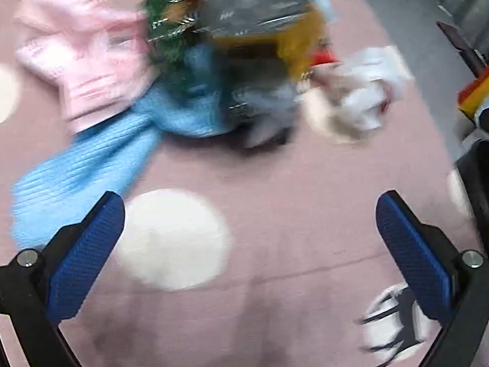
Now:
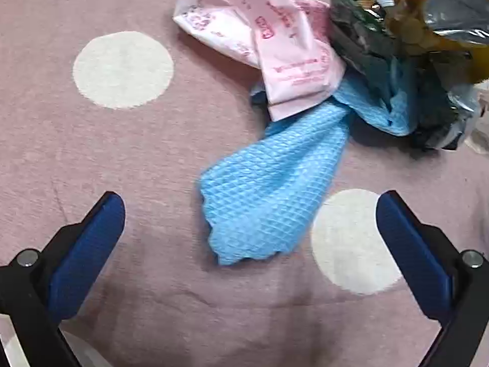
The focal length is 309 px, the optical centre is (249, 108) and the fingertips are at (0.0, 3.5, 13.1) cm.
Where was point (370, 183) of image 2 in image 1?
[180, 184]
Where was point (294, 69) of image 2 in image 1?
[86, 87]
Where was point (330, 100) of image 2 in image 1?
[136, 108]
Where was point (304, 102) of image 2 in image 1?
[101, 114]
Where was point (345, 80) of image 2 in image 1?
[155, 87]
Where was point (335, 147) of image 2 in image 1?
[139, 152]
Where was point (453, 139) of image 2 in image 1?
[274, 134]
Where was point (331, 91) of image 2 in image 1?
[131, 101]
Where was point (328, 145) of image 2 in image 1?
[132, 150]
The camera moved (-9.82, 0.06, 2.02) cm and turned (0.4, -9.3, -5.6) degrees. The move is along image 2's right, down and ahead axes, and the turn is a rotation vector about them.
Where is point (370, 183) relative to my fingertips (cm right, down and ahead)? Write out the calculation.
In image 1: (180, 184)
Lens distortion: too large to triangulate
Depth by eye ≈ 18.9 cm
Right of the camera ≈ 8.0 cm
Down from the camera ≈ 5.0 cm
Offset = (right, down, depth) - fingertips = (8.0, 5.0, 18.9) - (0.0, 3.5, 13.1) = (8.0, 1.5, 5.8) cm
Between the fingers? no
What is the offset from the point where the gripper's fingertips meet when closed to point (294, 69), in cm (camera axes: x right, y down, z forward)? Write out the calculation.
In image 1: (86, 87)
Lens distortion: too large to triangulate
Depth by eye ≈ 17.3 cm
Right of the camera = (x - centre x) × depth / focal length = (294 - 249) × 17.3 / 309 = 2.5 cm
Down from the camera = (y - centre y) × depth / focal length = (69 - 108) × 17.3 / 309 = -2.2 cm
Offset = (right, down, depth) - fingertips = (2.5, -2.2, 17.3) - (0.0, 3.5, 13.1) = (2.5, -5.7, 4.2) cm
Between the fingers? no
